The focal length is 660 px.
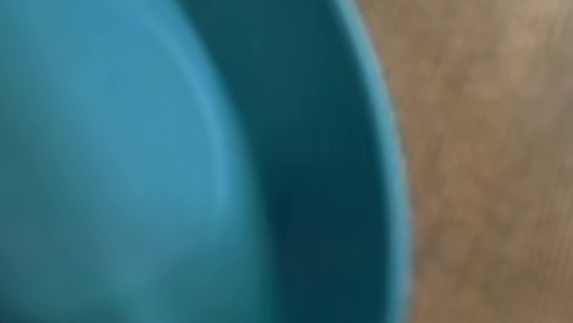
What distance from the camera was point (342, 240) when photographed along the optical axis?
0.153 m

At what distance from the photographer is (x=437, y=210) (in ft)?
0.520

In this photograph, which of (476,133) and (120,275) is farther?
(120,275)

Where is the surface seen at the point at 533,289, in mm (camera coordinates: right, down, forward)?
(57, 29, 159)

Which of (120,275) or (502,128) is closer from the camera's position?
(502,128)

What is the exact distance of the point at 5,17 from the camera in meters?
0.163

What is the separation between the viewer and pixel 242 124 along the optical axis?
0.521 feet

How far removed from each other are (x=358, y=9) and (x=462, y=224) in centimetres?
5.6

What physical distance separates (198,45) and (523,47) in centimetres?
7.5

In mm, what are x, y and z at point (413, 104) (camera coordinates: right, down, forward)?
(29, -13, 154)

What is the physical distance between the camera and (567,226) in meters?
0.155

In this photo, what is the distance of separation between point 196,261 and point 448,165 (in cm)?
6.6

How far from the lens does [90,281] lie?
0.575ft

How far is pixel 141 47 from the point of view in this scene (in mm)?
160

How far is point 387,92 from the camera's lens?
0.155 metres

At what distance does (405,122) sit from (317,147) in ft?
0.071

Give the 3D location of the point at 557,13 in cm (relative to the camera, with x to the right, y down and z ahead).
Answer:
(6.0, -3.3, 14.5)

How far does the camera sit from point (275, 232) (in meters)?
0.163

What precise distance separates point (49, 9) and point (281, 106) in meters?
0.065

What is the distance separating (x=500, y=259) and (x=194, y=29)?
3.54 inches
